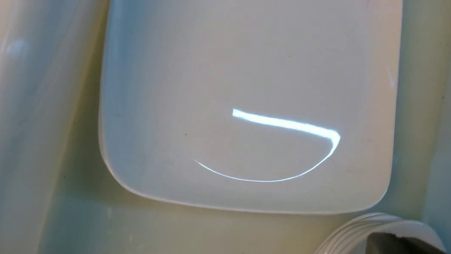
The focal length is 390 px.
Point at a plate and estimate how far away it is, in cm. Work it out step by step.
Position in the image: (251, 107)
Edges: (100, 102), (395, 107)
Apparent size = √((395 − 100)² + (107 − 102)²) = 295 px
Actual size ≈ 24.4 cm
Distance = focal length × actual size ÷ apparent size = 390 × 24.4 ÷ 295 = 32.3 cm
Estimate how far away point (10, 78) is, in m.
0.168
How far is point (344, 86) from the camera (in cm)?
34.0
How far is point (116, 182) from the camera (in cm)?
30.4
